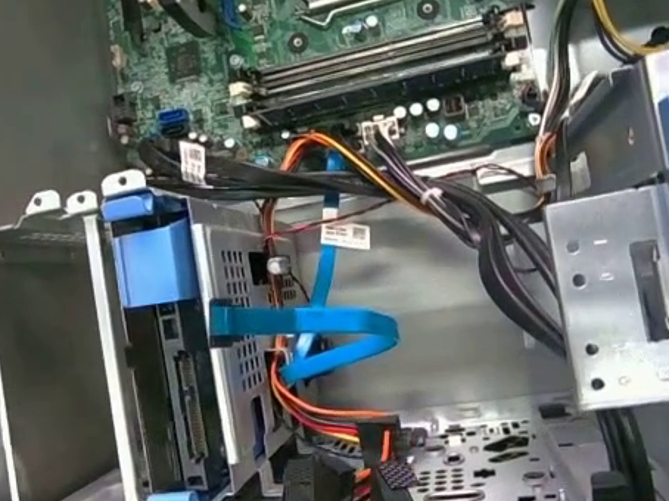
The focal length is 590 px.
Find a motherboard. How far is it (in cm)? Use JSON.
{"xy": [270, 21], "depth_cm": 34.5}
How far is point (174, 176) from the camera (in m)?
0.29
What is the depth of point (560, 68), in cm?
30.5
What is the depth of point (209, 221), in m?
0.23
